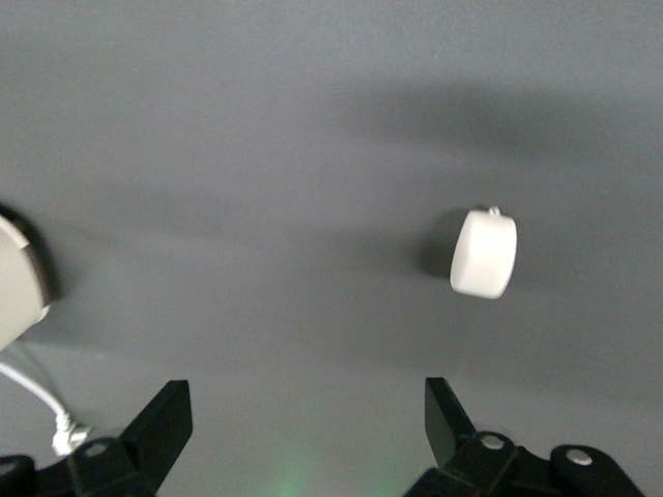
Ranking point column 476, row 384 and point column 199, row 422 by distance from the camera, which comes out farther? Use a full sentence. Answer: Comparing point column 476, row 384 with point column 199, row 422, the object at greater depth is point column 199, row 422.
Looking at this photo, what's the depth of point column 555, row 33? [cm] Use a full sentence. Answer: The camera is separated from point column 555, row 33 by 23.4 cm.
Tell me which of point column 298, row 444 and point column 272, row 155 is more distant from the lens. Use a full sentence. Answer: From the camera's viewpoint, the farther of point column 298, row 444 and point column 272, row 155 is point column 298, row 444.
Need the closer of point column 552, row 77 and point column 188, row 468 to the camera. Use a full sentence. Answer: Looking at point column 552, row 77 and point column 188, row 468, what sits nearer the lens is point column 552, row 77.
